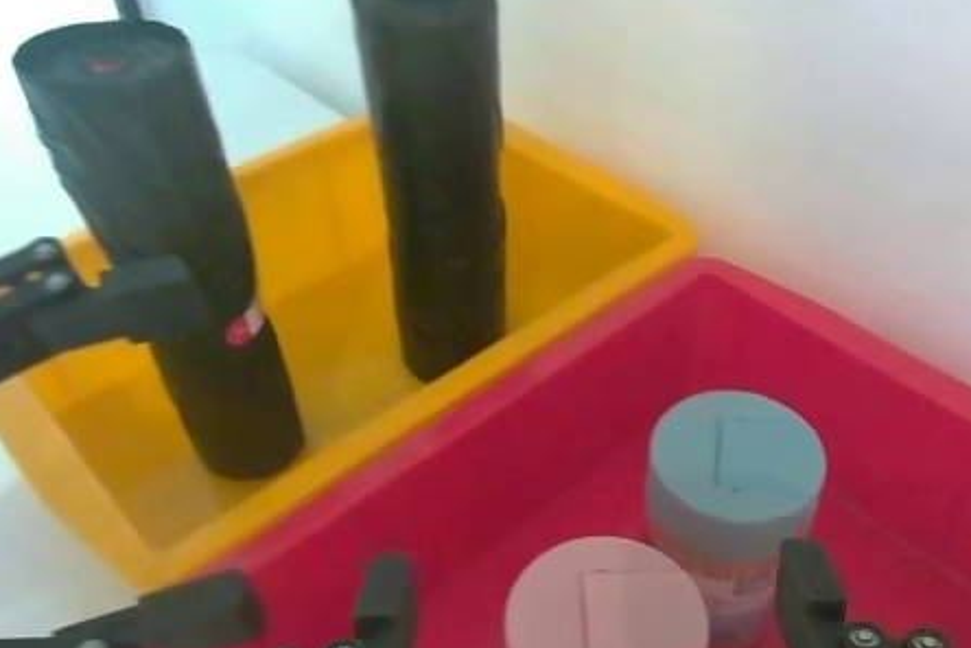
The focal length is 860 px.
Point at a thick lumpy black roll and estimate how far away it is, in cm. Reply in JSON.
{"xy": [423, 22], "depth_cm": 25.7}
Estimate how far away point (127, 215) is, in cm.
24.5
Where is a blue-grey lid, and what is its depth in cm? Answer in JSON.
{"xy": [735, 482], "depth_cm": 23.2}
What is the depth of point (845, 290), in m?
0.34
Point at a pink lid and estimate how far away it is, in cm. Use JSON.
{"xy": [604, 618], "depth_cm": 20.6}
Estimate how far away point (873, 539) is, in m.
0.31
